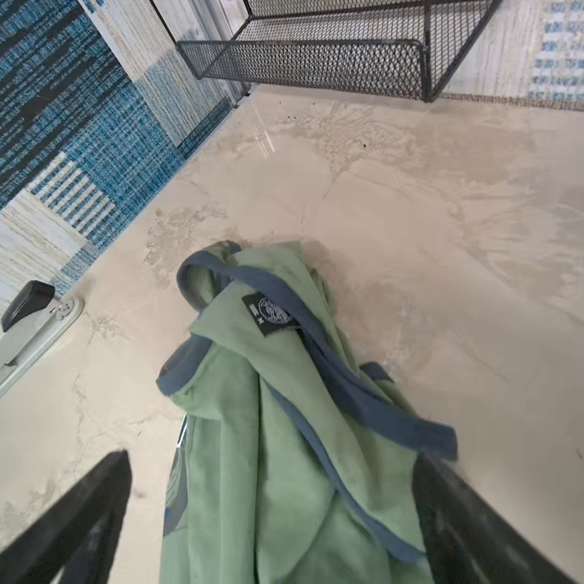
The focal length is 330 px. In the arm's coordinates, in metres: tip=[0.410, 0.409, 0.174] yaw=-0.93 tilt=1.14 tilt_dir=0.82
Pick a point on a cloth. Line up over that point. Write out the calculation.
Cloth: pixel (290, 503)
Spot straight below the gripper: (348, 511)
Offset right in the image ≈ -0.031 m
Offset up in the image ≈ 0.003 m
Image right, in the arm's axes = (cos(yaw), sin(yaw)) = (cos(-0.93), sin(-0.93)) = (0.598, -0.802)
Image up, in the arm's axes = (-sin(yaw), cos(yaw)) = (0.802, 0.598)
Move = offset right * image right + offset up * image up = -0.031 * (0.598, -0.802) + 0.003 * (0.802, 0.598) = (-0.016, 0.027) m
Goal = tip + move = (0.410, 0.409) + (-0.016, 0.027) = (0.394, 0.436) m
Distance to move = sqrt((-0.016)^2 + 0.027^2) = 0.031 m
Lined up before moving (within 0.02 m)? 0.031 >= 0.02, so no
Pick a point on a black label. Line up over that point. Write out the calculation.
Black label: pixel (271, 319)
Spot straight below the gripper: (348, 511)
Offset right in the image ≈ -0.032 m
Offset up in the image ≈ 0.106 m
Image right, in the arm's axes = (cos(yaw), sin(yaw)) = (cos(-0.93), sin(-0.93)) = (0.598, -0.802)
Image up, in the arm's axes = (-sin(yaw), cos(yaw)) = (0.802, 0.598)
Move = offset right * image right + offset up * image up = -0.032 * (0.598, -0.802) + 0.106 * (0.802, 0.598) = (0.066, 0.089) m
Goal = tip + move = (0.410, 0.409) + (0.066, 0.089) = (0.476, 0.498) m
Distance to move = sqrt(0.066^2 + 0.089^2) = 0.111 m
Lined up before moving (within 0.02 m)? 0.111 >= 0.02, so no
